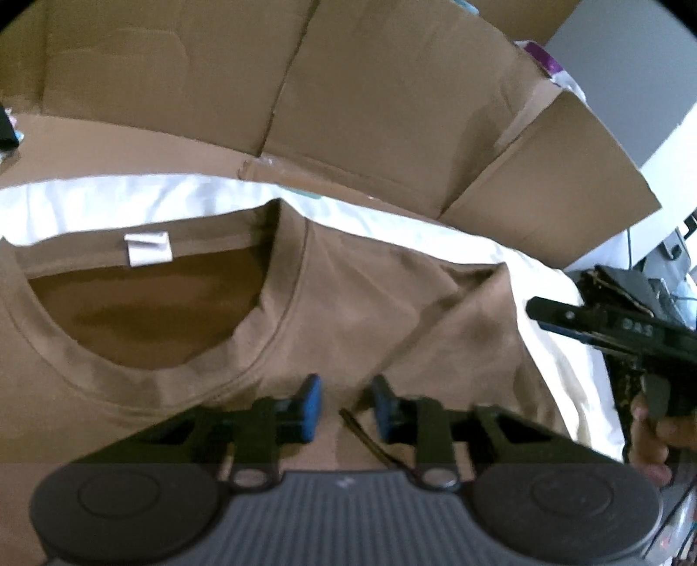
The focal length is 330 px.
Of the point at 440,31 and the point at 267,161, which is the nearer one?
the point at 440,31

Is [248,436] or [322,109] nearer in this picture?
[248,436]

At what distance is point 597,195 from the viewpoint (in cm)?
25.6

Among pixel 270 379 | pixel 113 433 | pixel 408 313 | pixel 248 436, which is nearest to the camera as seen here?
pixel 248 436

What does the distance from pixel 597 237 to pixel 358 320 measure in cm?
34.8

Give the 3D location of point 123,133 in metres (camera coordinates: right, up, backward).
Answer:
(-0.197, 0.149, -0.204)

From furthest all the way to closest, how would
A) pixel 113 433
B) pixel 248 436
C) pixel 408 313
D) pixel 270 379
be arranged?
pixel 408 313 → pixel 270 379 → pixel 113 433 → pixel 248 436

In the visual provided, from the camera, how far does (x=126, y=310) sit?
0.137 meters

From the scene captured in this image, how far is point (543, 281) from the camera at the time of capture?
1.084ft

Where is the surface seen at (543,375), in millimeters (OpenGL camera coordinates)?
(188, -69, -265)

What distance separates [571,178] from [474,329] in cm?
19.3

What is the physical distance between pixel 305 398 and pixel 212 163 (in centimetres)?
21.4

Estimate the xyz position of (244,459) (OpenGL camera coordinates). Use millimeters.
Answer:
(-23, -34, -63)

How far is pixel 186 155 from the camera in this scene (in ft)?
0.726

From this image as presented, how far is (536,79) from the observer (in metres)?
0.193

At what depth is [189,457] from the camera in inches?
2.41

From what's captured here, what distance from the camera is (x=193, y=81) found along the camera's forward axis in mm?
197

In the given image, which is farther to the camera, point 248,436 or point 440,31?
point 440,31

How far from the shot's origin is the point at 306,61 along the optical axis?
0.195 metres

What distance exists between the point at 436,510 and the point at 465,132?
0.294 meters

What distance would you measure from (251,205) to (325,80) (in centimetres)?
11.8

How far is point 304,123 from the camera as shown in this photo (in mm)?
249

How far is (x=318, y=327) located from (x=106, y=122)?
302 mm
